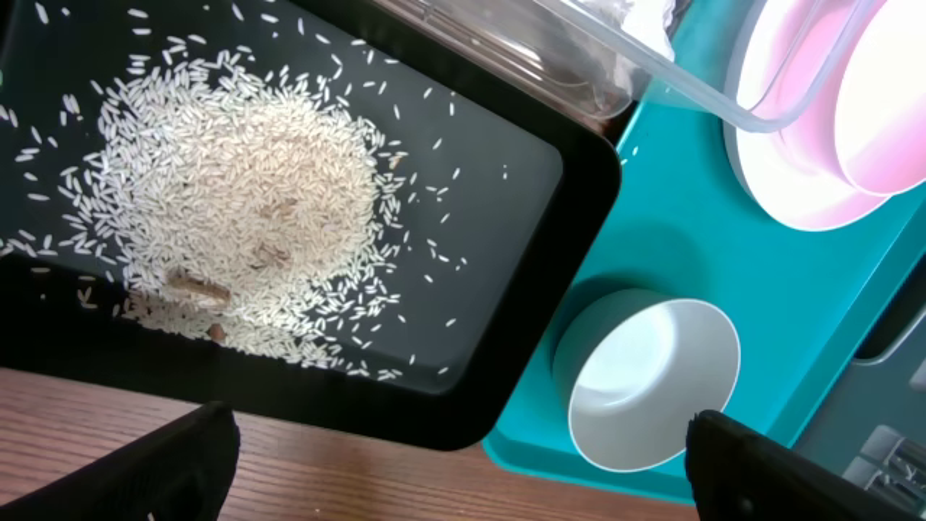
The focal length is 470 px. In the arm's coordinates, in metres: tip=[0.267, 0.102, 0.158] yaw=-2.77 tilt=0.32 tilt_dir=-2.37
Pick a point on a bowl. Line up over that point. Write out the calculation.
Bowl: at (647, 349)
Spot straight below the gripper: (369, 225)
Offset right in the picture ≈ 0.184 m
Offset up in the picture ≈ -0.101 m
Picture right, in the arm's axes = (cos(yaw), sin(yaw)) = (cos(-2.77), sin(-2.77)) = (-0.932, -0.363)
Picture up, in the arm's axes = (-sin(yaw), cos(yaw)) = (0.363, -0.932)
Move = offset right · picture right + offset up · picture up = 0.184 · (-0.932, -0.363) + (-0.101) · (0.363, -0.932) = (-0.208, 0.027) m
Target = tip + move = (0.267, 0.102) + (-0.208, 0.027) = (0.059, 0.129) m
Length of the move = √((-0.208)² + 0.027²) = 0.210 m
Lined up before the move (within 0.02 m)? 0.210 ≥ 0.02, so no
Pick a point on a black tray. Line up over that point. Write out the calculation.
Black tray: at (528, 214)
Spot straight below the gripper: (369, 225)
Offset right in the picture ≈ 0.090 m
Offset up in the picture ≈ -0.001 m
Picture right, in the arm's axes = (cos(yaw), sin(yaw)) = (cos(-2.77), sin(-2.77)) = (-0.932, -0.363)
Picture up, in the arm's axes = (-sin(yaw), cos(yaw)) = (0.363, -0.932)
Move = offset right · picture right + offset up · picture up = 0.090 · (-0.932, -0.363) + (-0.001) · (0.363, -0.932) = (-0.084, -0.032) m
Target = tip + move = (0.267, 0.102) + (-0.084, -0.032) = (0.183, 0.070) m
Length of the move = √((-0.084)² + (-0.032)²) = 0.090 m
Lined up before the move (within 0.02 m)? 0.090 ≥ 0.02, so no
